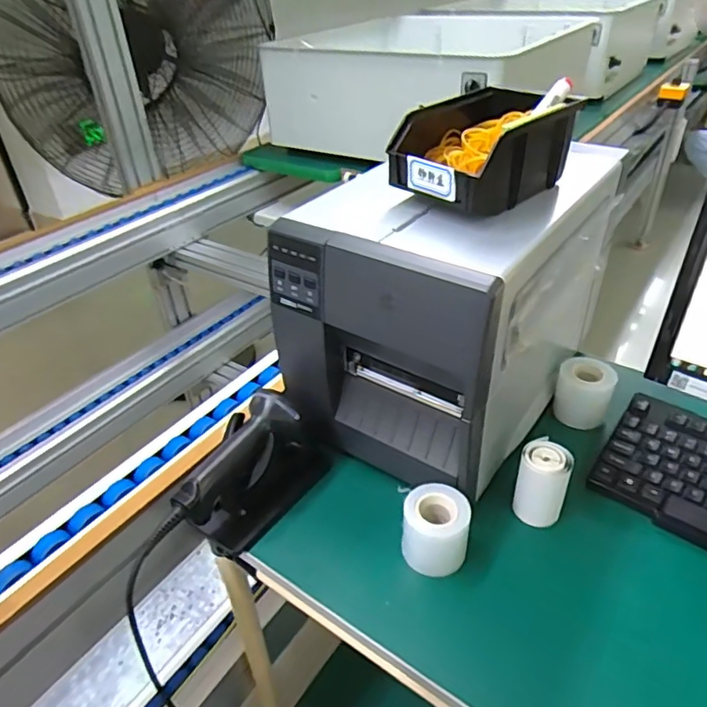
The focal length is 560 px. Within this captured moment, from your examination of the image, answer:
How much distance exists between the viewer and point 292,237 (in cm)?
50.7

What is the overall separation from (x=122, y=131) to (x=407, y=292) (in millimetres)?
1005

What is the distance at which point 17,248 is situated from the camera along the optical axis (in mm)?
1014

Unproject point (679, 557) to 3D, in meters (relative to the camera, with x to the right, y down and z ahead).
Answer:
(0.306, 0.191, 0.523)

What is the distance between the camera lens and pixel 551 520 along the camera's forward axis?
55.3cm

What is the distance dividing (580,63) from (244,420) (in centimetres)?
129.2

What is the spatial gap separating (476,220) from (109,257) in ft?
2.76

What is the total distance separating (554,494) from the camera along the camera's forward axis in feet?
1.77

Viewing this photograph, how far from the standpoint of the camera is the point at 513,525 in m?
0.56

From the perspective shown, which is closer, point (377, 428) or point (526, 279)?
point (526, 279)

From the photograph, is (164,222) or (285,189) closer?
(164,222)

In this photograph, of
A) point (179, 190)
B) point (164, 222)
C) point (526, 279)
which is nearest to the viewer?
point (526, 279)

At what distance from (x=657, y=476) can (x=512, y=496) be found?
14.8cm

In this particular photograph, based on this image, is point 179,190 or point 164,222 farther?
point 179,190

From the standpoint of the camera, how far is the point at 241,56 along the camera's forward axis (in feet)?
5.57

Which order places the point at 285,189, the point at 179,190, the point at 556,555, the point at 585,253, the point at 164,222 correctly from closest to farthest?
the point at 556,555
the point at 585,253
the point at 164,222
the point at 179,190
the point at 285,189

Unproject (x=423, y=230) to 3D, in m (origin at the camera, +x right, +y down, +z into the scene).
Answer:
(0.062, -0.108, 0.493)

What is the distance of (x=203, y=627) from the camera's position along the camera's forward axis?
31.80 inches

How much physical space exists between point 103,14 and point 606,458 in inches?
46.46

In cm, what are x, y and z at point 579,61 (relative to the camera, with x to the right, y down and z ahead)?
(55.0, -71.0, 135.6)

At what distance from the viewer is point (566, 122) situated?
0.52 m

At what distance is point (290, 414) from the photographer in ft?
1.89

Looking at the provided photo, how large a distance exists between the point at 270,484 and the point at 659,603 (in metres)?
0.38
